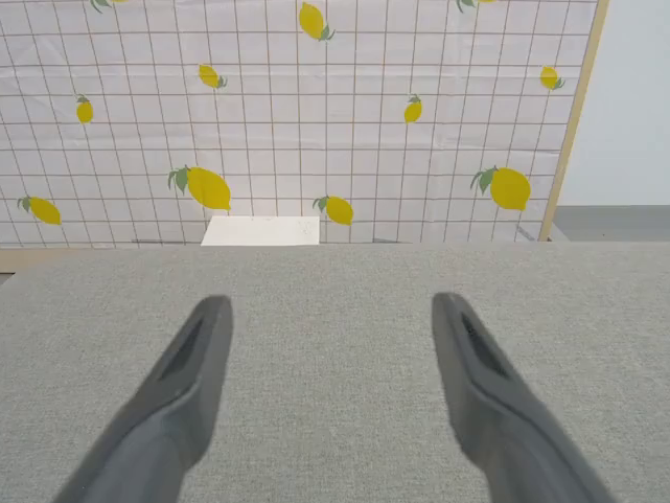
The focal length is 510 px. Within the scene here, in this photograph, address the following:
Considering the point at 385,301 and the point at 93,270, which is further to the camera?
the point at 93,270

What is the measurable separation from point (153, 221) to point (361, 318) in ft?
2.448

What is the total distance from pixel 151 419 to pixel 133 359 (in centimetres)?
31.4

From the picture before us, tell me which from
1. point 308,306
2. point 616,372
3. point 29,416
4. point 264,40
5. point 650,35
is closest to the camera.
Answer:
point 29,416

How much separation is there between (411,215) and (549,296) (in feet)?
2.028

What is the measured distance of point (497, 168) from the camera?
3.264 ft

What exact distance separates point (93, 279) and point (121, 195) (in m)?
0.583

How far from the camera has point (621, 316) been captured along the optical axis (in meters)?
0.408

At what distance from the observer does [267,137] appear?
37.10 inches

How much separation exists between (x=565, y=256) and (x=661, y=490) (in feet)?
0.846

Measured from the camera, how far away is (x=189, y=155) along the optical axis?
95.2cm

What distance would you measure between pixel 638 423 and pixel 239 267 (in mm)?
330

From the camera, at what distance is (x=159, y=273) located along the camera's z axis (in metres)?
0.463

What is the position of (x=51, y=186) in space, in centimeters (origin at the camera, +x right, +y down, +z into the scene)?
(-55.6, -12.9, 97.3)

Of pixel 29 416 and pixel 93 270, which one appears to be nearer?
pixel 29 416

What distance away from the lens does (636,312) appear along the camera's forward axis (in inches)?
16.31

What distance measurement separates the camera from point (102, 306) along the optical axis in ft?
1.376

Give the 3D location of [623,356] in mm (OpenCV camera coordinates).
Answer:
(204, 74, 366)

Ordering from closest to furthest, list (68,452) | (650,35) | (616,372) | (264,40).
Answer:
(68,452) → (616,372) → (264,40) → (650,35)

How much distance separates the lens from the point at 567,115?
947 mm

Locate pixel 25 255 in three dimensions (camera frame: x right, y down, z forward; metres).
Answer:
(-0.658, 0.007, 1.044)

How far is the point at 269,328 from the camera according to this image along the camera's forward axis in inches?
15.23

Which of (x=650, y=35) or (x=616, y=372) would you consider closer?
(x=616, y=372)
